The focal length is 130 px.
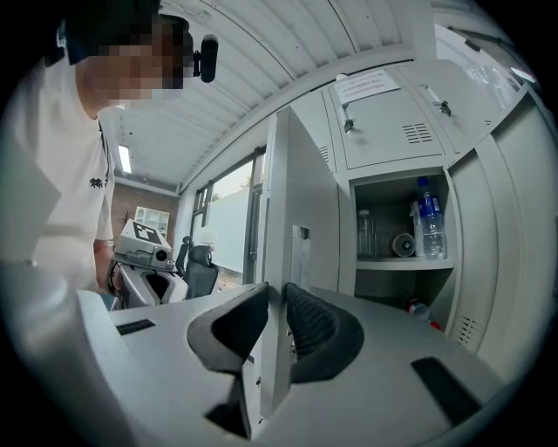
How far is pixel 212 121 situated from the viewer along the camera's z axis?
1607 millimetres

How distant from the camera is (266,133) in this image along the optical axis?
63.81 inches

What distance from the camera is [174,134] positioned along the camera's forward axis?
5.644 ft

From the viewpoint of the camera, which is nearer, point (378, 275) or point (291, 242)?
point (291, 242)

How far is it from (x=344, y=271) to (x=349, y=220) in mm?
123

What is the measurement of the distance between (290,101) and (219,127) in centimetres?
123.9

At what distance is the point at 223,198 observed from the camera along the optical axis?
2466mm

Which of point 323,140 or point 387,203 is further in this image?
point 387,203

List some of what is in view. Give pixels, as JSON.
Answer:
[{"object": "door", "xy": [309, 202]}]

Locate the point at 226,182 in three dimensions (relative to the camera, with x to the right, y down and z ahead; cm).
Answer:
(-109.6, -82.1, 259.5)

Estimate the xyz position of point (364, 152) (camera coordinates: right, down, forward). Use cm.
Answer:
(22.9, -18.5, 29.4)

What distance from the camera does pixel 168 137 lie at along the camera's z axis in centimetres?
173.8

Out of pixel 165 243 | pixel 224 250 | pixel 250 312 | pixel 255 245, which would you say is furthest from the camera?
pixel 224 250

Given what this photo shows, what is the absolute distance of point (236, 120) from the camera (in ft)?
5.395

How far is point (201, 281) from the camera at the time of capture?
970 mm

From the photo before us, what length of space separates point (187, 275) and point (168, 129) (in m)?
2.352

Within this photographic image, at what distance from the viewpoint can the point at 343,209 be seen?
0.314 meters
